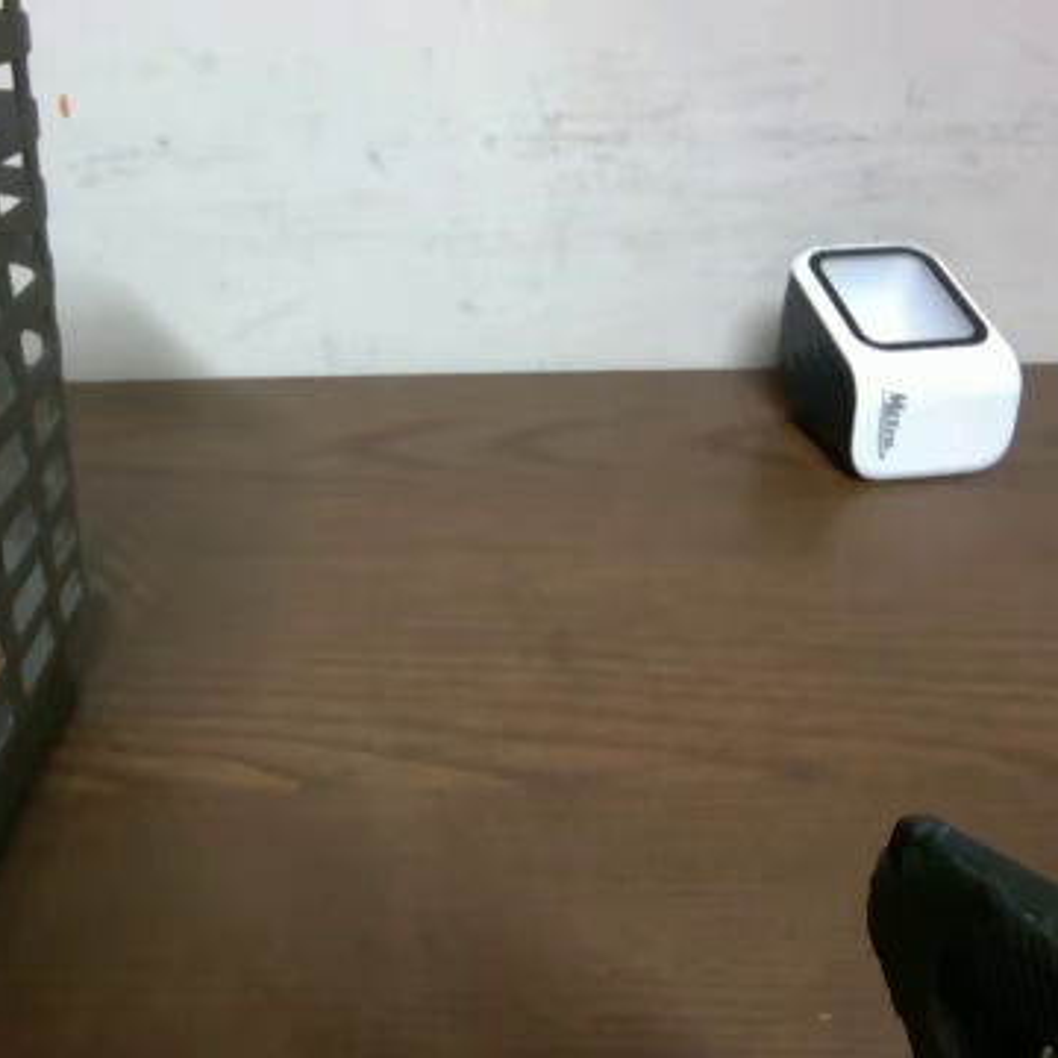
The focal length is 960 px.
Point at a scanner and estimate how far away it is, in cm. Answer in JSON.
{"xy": [903, 360], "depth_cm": 46.4}
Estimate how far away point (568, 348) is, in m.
0.609
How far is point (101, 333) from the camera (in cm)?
60.9
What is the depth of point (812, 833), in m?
0.299
